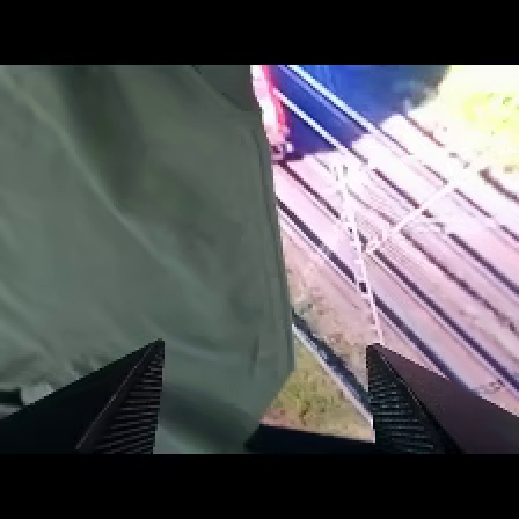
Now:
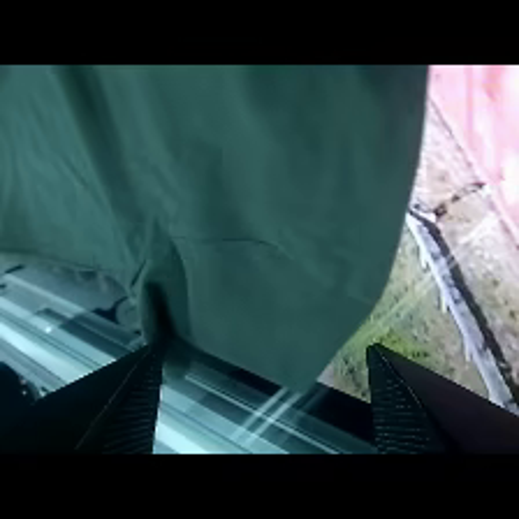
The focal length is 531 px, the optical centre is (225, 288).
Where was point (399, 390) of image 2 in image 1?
on the gripper
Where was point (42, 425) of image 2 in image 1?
on the gripper
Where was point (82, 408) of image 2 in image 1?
on the gripper
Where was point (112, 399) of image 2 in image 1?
on the gripper
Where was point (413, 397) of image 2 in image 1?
on the gripper
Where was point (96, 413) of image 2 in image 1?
on the gripper
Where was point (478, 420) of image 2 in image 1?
on the gripper
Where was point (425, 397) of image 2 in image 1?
on the gripper
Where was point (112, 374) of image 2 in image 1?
on the gripper
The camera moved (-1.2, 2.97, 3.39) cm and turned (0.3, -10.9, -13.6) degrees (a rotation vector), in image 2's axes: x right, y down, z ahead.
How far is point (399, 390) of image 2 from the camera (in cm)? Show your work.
Match in image 1: it moves with the camera, so can't triangulate
Estimated depth ≈ 14.4 cm
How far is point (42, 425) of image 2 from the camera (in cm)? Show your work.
Match in image 1: it moves with the camera, so can't triangulate
Estimated depth ≈ 11.4 cm
